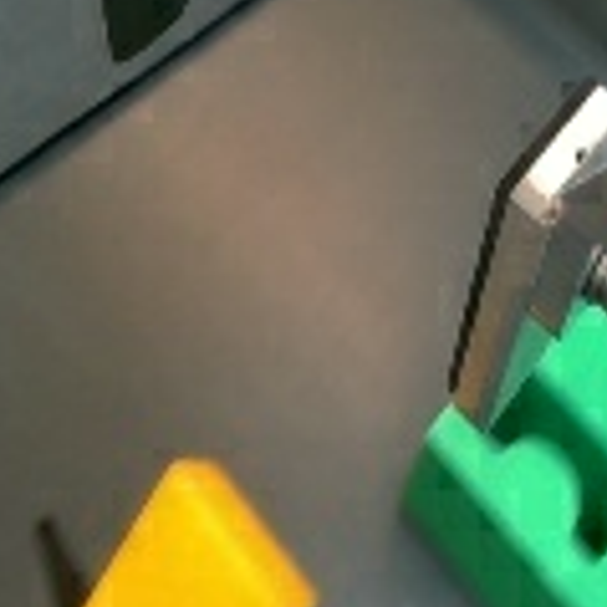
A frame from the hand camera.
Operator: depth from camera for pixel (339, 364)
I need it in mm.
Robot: 398
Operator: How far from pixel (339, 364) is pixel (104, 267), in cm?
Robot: 12.5
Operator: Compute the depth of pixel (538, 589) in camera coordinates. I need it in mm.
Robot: 317
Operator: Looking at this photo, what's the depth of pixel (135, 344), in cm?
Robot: 38.8
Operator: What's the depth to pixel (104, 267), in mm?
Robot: 405
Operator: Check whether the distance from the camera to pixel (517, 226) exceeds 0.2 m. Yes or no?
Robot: no
